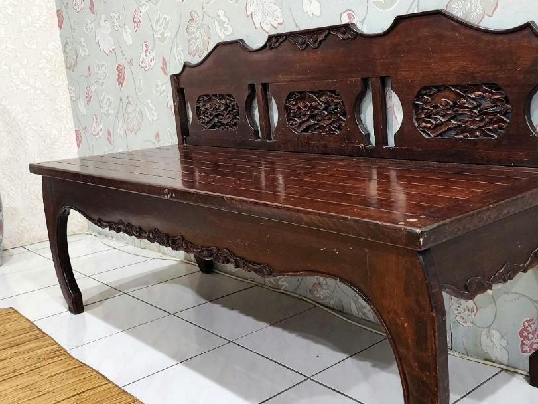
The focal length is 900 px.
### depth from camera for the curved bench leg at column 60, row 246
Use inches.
The curved bench leg at column 60, row 246 sits about 107.8 inches away.

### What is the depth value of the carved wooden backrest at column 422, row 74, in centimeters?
That's 219.2 centimeters.

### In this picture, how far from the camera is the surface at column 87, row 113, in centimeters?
About 364.2 centimeters.

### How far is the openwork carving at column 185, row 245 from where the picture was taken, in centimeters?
I'd estimate 217.7 centimeters.

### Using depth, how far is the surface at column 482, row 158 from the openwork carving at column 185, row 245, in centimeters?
Approximately 73.6 centimeters.

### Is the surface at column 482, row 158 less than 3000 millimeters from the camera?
yes

